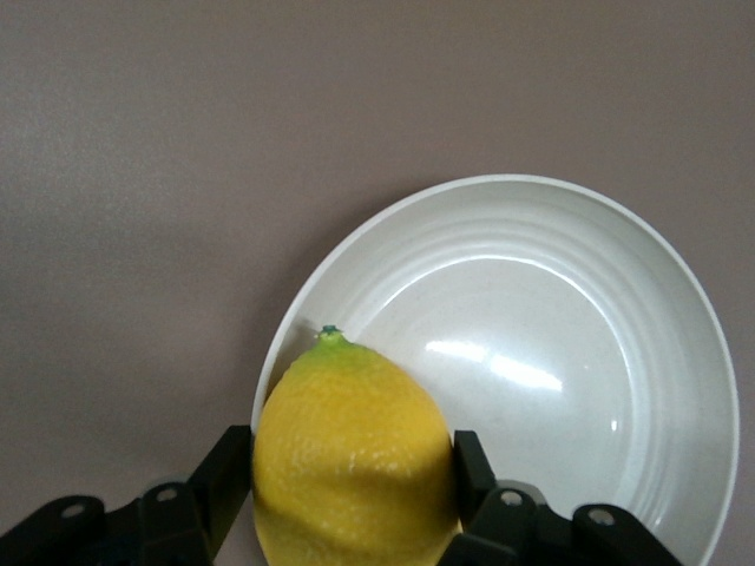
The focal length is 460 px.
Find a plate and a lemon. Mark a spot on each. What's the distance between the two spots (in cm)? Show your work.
Plate: pixel (559, 333), depth ≈ 19.1 cm
Lemon: pixel (352, 468), depth ≈ 12.2 cm
Offset in the image plane ≈ 8.8 cm
Depth offset = 19.1 - 12.2 = 6.9 cm
Distance = √(offset in the image plane² + depth offset²) = √(8.8² + 6.9²) = 11.2 cm
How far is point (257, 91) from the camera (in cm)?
17.3
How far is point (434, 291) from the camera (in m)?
0.181
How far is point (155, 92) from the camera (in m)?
0.166
